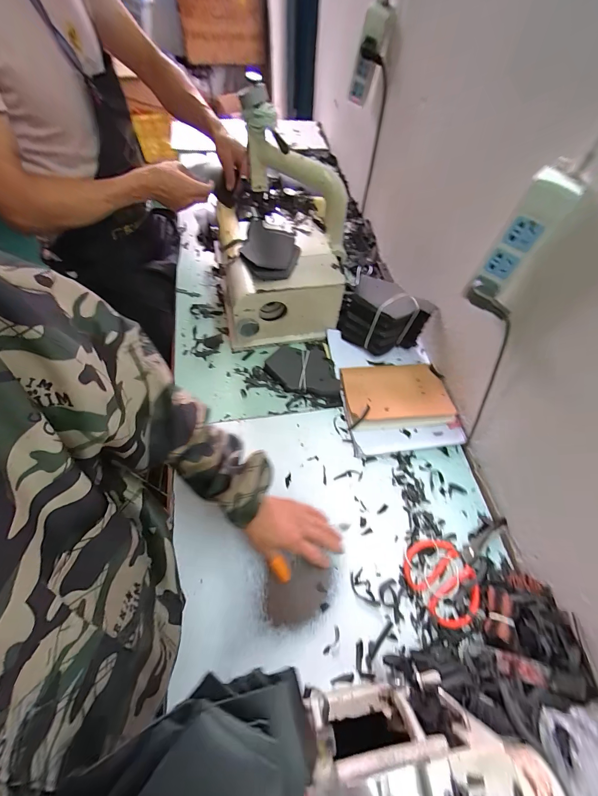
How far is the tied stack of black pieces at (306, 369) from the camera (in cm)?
65.3
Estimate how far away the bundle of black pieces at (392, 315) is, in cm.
66.8
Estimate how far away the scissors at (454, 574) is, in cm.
49.4
